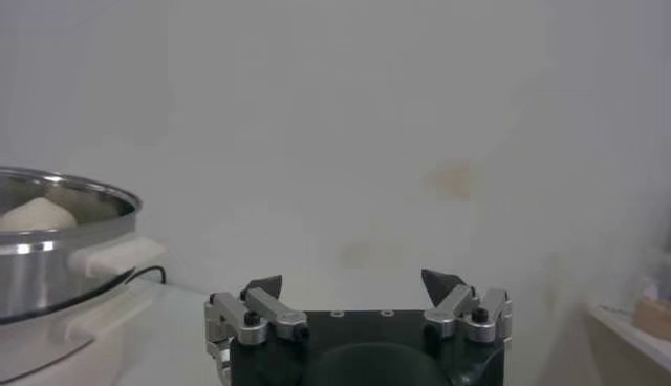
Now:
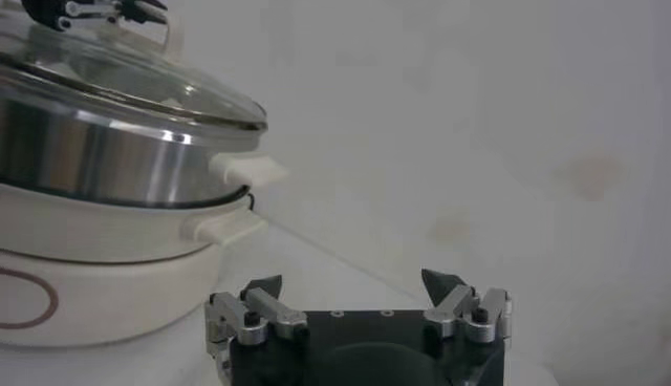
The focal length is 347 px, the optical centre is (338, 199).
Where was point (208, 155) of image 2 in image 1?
[66, 256]
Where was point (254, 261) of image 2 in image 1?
[167, 335]
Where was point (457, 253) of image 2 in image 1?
[367, 274]
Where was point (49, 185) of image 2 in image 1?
out of view
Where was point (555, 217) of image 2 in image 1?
[438, 222]
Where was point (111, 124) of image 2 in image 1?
out of view
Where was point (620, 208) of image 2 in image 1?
[486, 202]
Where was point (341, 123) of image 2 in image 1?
[234, 178]
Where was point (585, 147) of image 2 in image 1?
[445, 157]
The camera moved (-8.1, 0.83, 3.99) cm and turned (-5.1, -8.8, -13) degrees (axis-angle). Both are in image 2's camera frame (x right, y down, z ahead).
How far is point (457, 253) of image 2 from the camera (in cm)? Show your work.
Match in image 1: (367, 274)
Lens distortion: small
Corrected for the turn = (367, 274) rotated by (5.1, 8.8, 13) degrees = (406, 254)
Shift in x = 406 − 457 = -51 px
Pixels from centre = 406 − 338 = 68 px
Depth = (focal length × move right − pixels from centre × move ahead) / shift = (347 × (-8.1) − 68 × 3.99) / (-51) = (-2810.7 − 271.32) / (-51) = -3082.02 / (-51) = 60.4 cm
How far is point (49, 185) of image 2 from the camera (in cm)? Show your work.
Match in image 1: out of view, so can't triangulate
Depth by eye ≈ 24.0 cm
